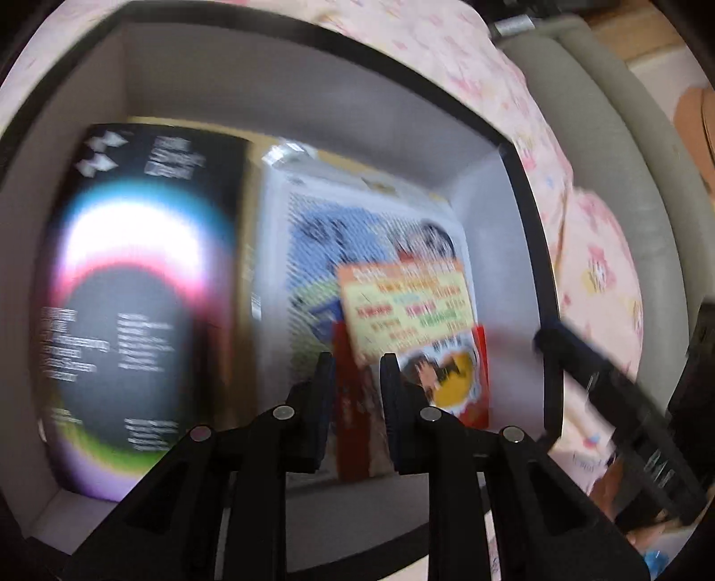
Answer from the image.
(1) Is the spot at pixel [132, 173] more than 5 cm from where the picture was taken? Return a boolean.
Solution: true
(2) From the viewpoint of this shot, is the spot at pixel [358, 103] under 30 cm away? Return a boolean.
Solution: true
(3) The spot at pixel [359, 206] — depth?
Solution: roughly 16.1 cm
